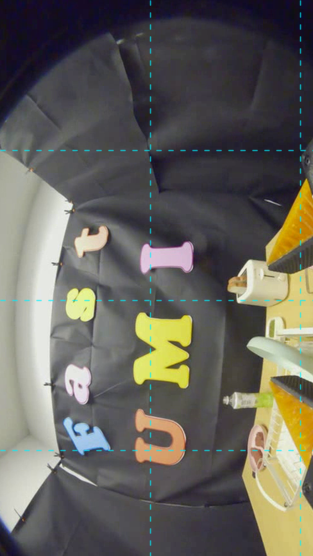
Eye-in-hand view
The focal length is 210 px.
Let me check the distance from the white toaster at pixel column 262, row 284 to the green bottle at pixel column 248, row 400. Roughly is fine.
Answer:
42 cm
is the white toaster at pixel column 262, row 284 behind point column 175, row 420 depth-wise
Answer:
nope
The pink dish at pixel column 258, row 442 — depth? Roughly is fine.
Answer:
53 cm
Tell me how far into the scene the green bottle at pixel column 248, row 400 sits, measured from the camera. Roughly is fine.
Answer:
56 cm
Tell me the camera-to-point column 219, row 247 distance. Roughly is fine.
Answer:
101 cm
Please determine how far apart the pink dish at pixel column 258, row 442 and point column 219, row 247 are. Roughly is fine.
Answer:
95 cm
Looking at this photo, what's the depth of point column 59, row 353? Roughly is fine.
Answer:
110 cm
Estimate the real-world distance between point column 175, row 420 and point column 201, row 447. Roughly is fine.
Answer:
23 cm
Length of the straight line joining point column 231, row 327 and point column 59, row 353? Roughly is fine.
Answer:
116 cm
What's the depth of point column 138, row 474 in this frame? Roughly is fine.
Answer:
78 cm
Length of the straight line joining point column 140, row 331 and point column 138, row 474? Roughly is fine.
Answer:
86 cm
